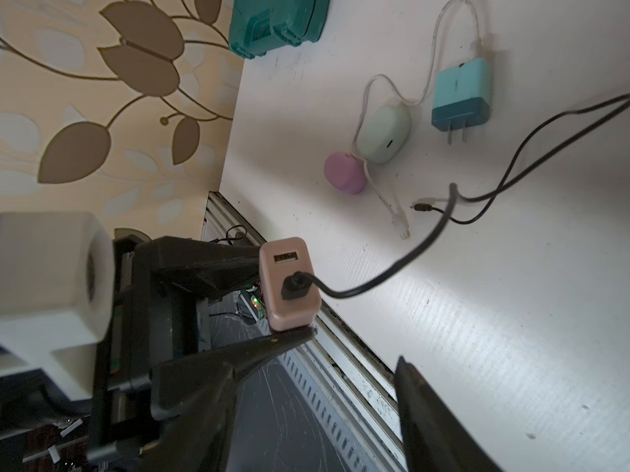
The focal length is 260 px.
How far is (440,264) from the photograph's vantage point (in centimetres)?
25.6

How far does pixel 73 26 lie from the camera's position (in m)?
0.451

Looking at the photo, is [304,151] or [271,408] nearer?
[304,151]

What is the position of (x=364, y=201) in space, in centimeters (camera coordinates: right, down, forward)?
(6.1, -3.9, 32.4)

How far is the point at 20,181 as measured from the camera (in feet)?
1.593

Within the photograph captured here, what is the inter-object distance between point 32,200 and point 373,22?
67.1 centimetres

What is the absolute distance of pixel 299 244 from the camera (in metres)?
0.142

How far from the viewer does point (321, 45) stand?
15.22 inches

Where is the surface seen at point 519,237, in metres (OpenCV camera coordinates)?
(0.162, 0.001, 0.211)

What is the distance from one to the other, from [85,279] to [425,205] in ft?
0.855

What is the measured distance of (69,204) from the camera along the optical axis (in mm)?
540

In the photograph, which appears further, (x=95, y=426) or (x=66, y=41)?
(x=66, y=41)

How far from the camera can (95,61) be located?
0.481 meters

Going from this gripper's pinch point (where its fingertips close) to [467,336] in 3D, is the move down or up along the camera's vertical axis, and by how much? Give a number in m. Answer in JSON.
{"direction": "down", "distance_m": 0.034}

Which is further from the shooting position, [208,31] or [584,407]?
[208,31]

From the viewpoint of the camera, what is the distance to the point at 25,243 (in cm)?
7.5

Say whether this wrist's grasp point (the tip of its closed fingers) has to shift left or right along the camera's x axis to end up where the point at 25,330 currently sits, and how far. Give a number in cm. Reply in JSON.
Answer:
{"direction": "left", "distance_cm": 7.9}

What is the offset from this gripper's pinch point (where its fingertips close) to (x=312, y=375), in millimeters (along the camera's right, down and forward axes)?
(-2, 136, 282)

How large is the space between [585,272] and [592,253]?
0.013m

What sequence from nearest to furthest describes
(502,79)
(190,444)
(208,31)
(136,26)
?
1. (190,444)
2. (502,79)
3. (136,26)
4. (208,31)

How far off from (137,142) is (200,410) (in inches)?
25.61

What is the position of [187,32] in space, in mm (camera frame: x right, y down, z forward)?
(-270, -402, 548)

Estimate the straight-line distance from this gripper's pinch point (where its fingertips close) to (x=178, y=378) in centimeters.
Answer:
7.4

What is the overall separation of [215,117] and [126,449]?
649mm

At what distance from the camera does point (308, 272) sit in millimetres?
137

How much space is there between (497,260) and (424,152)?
0.383 feet

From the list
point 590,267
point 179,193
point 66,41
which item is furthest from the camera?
point 179,193
